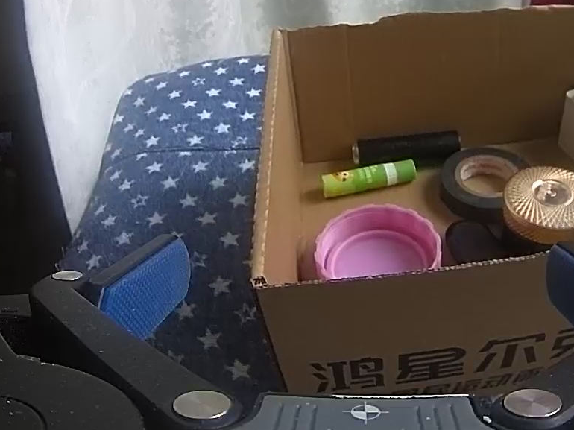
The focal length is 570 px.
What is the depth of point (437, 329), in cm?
22.0
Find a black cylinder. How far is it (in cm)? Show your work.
Location: (408, 147)
Endpoints: (356, 155), (460, 146)
Size in pixels = √((460 − 356)² + (155 − 146)²) = 104 px
Physical size ≈ 7.6 cm
Distance from the camera = focal length × physical size / size in pixels = 570 × 7.6 / 104 = 41.7 cm
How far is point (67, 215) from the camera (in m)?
0.395
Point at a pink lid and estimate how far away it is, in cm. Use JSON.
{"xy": [378, 251], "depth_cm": 34.1}
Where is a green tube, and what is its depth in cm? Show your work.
Location: (368, 176)
Endpoints: (321, 188), (416, 168)
Size in pixels = √((416 − 321)² + (188 − 168)²) = 97 px
Physical size ≈ 6.7 cm
Distance from the camera = focal length × physical size / size in pixels = 570 × 6.7 / 97 = 39.4 cm
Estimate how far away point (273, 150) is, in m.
0.265
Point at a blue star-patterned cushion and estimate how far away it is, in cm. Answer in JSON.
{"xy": [173, 158], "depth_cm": 44.3}
